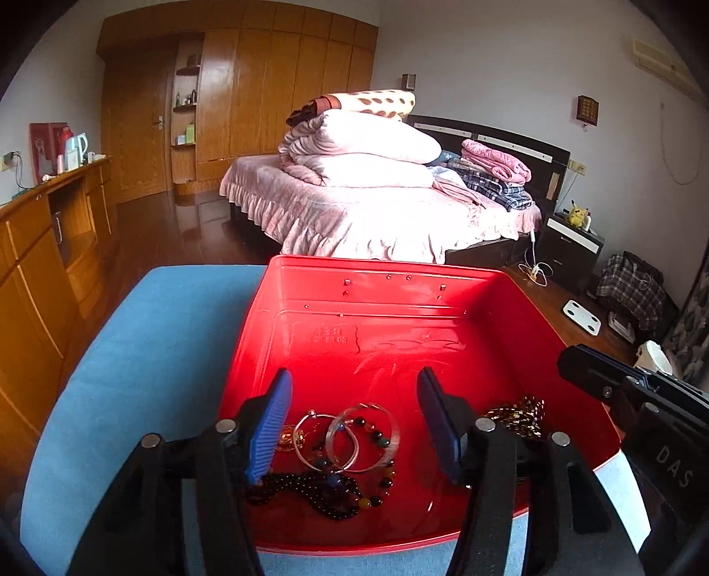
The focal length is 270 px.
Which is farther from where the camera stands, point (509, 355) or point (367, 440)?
point (509, 355)

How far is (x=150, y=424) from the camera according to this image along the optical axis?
5.90 inches

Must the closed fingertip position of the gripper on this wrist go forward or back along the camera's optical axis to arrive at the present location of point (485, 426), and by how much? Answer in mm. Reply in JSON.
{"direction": "back", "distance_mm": 60}

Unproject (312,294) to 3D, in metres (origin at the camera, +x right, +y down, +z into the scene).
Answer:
(-0.042, -0.008, 0.269)

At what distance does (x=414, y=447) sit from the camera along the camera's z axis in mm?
171

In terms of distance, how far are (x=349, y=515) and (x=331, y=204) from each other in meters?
0.858

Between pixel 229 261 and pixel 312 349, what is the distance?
56.22 inches

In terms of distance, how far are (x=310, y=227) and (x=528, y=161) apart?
211.1 centimetres

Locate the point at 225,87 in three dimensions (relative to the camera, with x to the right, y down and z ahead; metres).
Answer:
(-1.423, -2.354, 2.041)

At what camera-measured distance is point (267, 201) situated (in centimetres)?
121.4

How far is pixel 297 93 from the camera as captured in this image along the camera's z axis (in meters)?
2.540

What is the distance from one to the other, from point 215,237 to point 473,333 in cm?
189.8

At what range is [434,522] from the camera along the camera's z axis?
0.124m

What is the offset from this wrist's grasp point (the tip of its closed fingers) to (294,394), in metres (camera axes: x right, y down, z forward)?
(-0.046, 0.037, 0.070)

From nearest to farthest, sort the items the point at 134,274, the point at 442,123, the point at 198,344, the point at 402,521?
the point at 402,521, the point at 198,344, the point at 134,274, the point at 442,123

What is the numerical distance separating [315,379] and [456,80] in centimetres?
318.5

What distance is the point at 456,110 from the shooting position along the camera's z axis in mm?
2170

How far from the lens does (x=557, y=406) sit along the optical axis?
6.72 inches

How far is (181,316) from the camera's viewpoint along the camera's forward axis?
0.252 metres

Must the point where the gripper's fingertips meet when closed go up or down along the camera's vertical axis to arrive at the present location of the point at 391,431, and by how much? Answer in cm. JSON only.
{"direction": "down", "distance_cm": 5.9}

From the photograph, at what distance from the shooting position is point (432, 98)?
7.633 ft

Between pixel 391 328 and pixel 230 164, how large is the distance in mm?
3223

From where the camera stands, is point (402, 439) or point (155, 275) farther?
point (155, 275)

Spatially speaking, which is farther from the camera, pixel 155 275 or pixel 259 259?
pixel 259 259

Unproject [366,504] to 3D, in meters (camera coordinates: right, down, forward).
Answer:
(0.007, 0.123, 0.131)

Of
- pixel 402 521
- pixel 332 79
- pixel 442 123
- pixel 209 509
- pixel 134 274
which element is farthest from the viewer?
pixel 332 79

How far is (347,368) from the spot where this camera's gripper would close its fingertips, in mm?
102
